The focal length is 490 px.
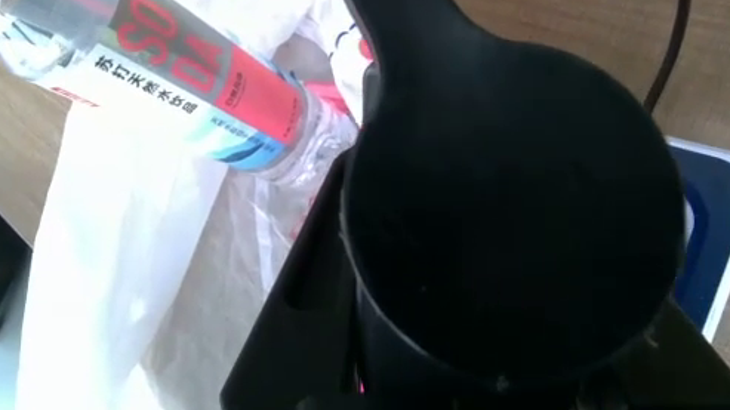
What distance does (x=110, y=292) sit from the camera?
1.009ft

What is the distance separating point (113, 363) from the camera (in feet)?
1.040

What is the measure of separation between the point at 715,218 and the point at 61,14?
0.260 m

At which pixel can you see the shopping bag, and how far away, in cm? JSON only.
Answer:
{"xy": [136, 305], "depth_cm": 31.4}

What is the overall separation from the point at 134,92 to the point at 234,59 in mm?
47

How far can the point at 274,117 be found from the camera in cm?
24.6

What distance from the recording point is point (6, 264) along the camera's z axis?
1552mm

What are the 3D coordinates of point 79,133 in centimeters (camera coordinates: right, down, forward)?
(-16.5, -4.2, 28.9)

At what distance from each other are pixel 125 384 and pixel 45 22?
0.791 feet

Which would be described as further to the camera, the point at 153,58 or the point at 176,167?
the point at 176,167

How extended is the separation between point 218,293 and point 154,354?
2.46 inches

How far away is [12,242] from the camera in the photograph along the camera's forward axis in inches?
60.48

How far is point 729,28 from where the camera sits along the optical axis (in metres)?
0.205

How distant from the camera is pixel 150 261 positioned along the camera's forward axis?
1.037 feet

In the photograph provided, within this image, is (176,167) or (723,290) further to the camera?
(176,167)

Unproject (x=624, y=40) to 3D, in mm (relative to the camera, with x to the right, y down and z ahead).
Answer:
(128, -81, 225)

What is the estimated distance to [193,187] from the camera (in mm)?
319
